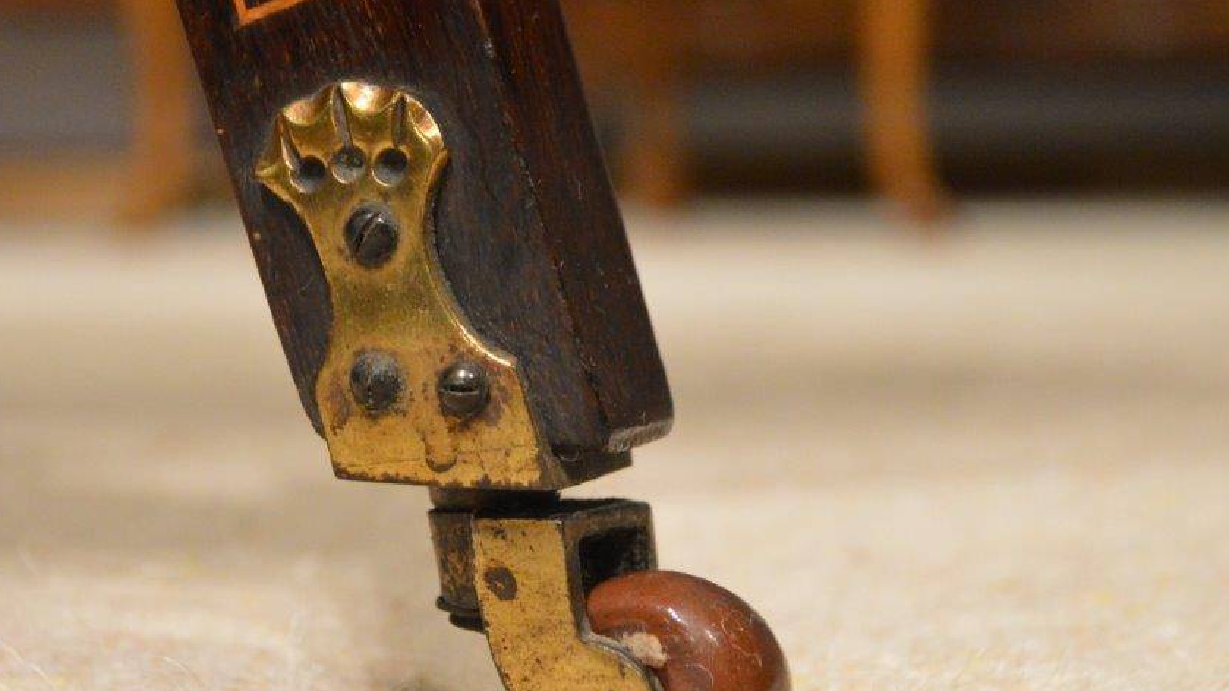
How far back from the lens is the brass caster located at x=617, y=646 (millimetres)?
335
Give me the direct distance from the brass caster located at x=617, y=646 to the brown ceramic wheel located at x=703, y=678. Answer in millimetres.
11
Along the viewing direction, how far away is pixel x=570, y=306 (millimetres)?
332
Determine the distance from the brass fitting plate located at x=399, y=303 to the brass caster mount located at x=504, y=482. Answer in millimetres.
25
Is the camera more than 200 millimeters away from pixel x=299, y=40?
yes
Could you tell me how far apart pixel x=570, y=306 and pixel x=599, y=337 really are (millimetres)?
7
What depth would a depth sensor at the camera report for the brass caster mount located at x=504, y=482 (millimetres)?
336
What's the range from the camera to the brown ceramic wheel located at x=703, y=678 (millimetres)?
331
